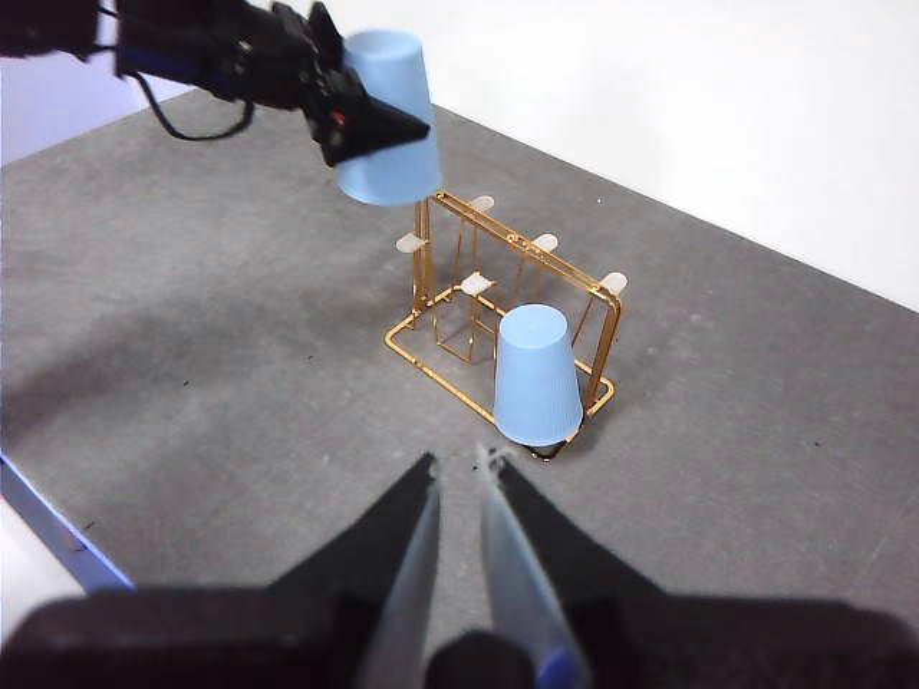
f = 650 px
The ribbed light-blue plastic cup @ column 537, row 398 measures 6.7 centimetres across.
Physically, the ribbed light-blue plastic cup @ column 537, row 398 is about 12.7 centimetres in length.
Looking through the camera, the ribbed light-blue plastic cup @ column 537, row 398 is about 54.2 centimetres away.
